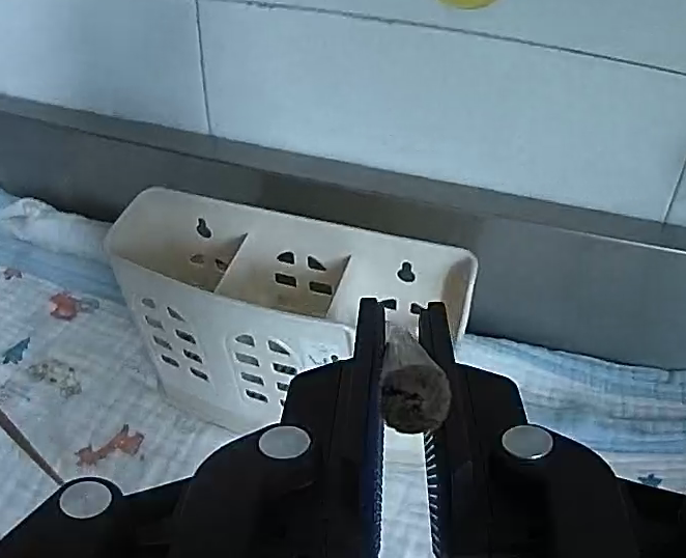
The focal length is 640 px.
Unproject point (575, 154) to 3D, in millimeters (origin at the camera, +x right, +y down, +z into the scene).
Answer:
(147, -76, 378)

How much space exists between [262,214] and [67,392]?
21.0 cm

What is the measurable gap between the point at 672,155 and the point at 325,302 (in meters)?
0.23

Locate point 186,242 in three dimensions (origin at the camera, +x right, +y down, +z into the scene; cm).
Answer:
(-9.7, -2.1, 38.7)

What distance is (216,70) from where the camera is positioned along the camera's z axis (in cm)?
42.1

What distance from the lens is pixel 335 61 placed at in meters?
0.39

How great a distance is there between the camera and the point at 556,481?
70mm

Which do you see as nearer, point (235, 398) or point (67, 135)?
point (235, 398)

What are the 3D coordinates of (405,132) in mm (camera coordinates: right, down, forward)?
(41, -95, 408)

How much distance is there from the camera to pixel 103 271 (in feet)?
1.68

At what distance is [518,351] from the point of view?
449 millimetres

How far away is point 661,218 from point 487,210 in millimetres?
121

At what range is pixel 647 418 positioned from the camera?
41.3cm

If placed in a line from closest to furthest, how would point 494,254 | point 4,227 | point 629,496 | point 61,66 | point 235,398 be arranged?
point 629,496 → point 235,398 → point 494,254 → point 61,66 → point 4,227

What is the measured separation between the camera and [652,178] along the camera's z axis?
37.2 cm

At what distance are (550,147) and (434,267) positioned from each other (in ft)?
0.39

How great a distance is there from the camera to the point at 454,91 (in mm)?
376

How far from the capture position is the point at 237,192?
0.45 meters

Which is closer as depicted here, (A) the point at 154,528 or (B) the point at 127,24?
(A) the point at 154,528

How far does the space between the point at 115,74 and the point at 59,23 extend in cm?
6.5

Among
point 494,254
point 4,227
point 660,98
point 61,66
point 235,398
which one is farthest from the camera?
point 4,227

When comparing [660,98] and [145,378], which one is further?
[145,378]

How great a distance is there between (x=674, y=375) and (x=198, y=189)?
38.6 cm
